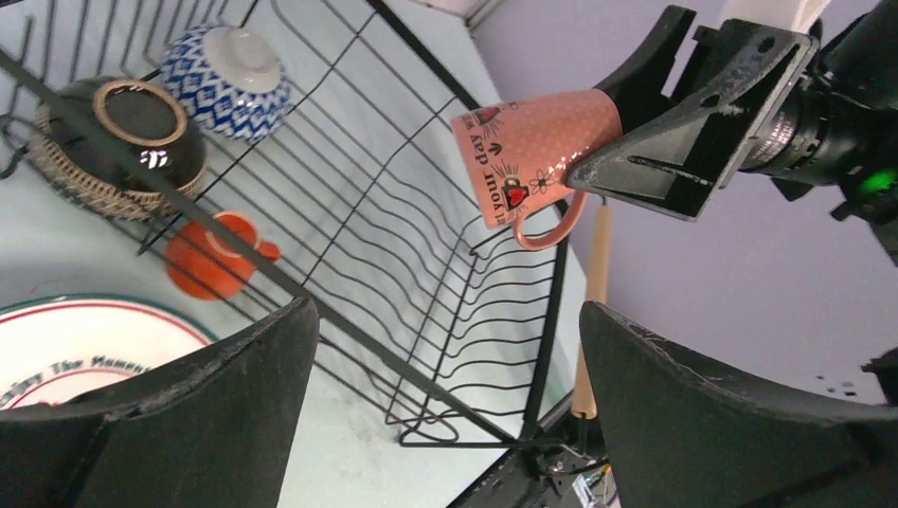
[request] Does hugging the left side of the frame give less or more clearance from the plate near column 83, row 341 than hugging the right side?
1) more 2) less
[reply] 2
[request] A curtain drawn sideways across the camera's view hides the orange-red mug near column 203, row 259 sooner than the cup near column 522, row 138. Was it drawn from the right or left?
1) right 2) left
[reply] 2
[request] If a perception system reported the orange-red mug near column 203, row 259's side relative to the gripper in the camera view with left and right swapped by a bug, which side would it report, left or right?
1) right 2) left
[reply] 1
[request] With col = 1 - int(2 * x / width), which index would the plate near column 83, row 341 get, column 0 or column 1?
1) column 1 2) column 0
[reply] 1
